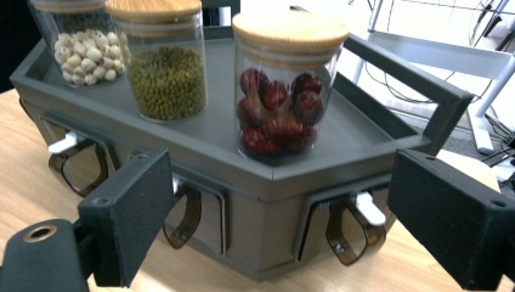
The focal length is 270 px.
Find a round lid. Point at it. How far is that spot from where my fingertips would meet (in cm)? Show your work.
Where the fingertips would meet: pixel (277, 161), depth ≈ 11.2 cm
Round lid: pixel (290, 32), depth ≈ 13.5 cm
Ahead = object depth − fingertip depth = 13.5 − 11.2 = 2.3 cm
Right of the fingertips ≈ 0.9 cm
Down from the fingertips ≈ -6.5 cm
Distance = √(ahead² + right² + down²) = √(2.3² + 0.9² + (-6.5)²) = 7.0 cm
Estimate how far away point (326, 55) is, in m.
0.138
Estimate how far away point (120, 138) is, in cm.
19.9
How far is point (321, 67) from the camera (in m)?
0.142
